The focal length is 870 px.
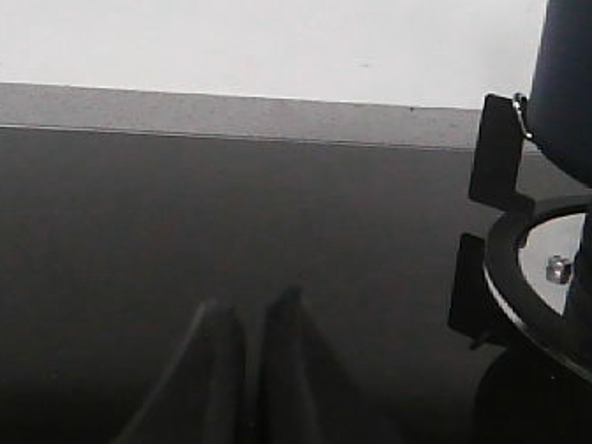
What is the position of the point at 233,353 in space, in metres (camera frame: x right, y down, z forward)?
(-0.007, 0.014, 0.095)

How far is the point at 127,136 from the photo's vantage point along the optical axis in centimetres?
47.6

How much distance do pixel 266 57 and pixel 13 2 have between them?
0.536ft

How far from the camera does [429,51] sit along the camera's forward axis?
0.562 m

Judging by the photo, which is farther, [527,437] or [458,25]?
[458,25]

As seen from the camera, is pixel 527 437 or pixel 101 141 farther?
pixel 101 141

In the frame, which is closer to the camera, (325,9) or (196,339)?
(196,339)

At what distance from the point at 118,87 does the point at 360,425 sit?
504 mm

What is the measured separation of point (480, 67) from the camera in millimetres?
570

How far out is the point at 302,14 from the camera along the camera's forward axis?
543 millimetres

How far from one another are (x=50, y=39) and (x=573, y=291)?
0.358 meters

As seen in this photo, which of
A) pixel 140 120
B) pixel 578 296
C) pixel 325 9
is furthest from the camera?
pixel 325 9

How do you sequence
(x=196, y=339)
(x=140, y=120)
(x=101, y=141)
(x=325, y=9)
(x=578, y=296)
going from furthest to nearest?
(x=325, y=9) > (x=140, y=120) > (x=101, y=141) > (x=578, y=296) > (x=196, y=339)

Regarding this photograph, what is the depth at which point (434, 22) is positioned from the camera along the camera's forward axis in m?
0.553

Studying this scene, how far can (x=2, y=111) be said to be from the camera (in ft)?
1.630

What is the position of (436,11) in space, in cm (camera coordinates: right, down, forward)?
(9.0, -13.5, 55.0)

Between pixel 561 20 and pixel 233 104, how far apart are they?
28.3cm

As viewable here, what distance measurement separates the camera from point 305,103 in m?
0.561

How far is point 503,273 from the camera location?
34.7cm

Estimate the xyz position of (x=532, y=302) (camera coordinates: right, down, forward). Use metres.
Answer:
(0.086, 0.028, 0.328)

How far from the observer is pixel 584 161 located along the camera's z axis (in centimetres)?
28.7

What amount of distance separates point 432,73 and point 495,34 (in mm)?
47

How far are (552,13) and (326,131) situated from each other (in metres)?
0.225
